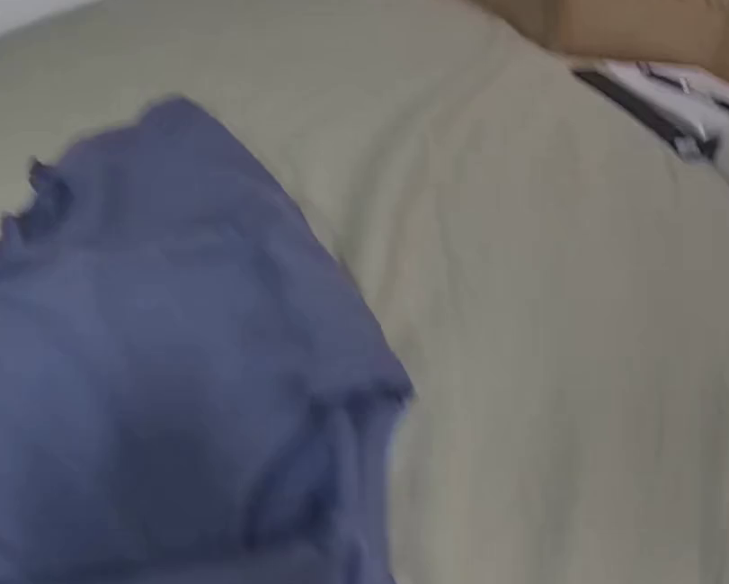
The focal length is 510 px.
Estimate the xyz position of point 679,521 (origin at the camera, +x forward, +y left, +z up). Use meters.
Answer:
(0.209, -0.162, -0.101)

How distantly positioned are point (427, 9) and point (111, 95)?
1.346 ft

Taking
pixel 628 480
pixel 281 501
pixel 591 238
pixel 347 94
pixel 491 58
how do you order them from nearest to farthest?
pixel 281 501, pixel 628 480, pixel 591 238, pixel 347 94, pixel 491 58

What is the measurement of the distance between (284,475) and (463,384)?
103 millimetres

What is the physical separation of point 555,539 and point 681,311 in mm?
180

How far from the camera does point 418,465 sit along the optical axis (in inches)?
8.91

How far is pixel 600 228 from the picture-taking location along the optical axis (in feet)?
1.121

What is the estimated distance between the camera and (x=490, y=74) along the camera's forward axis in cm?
49.1

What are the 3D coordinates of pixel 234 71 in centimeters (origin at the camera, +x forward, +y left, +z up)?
(50.0, 12.5, 23.4)

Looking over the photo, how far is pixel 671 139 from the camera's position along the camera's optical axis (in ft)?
1.430

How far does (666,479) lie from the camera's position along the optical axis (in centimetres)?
22.3

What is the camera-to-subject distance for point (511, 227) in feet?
1.099

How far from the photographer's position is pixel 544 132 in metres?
0.421

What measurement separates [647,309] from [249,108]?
353 millimetres

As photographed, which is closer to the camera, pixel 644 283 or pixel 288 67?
pixel 644 283

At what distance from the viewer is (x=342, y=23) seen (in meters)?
0.589

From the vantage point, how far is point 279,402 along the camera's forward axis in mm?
227

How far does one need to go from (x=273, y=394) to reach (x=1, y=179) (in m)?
0.381

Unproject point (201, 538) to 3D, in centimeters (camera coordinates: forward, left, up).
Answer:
(19.0, 6.8, -10.3)

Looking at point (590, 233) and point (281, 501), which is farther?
point (590, 233)

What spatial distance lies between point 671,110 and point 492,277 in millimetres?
341

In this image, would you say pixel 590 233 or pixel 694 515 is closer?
pixel 694 515

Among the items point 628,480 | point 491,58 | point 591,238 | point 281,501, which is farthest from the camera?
point 491,58
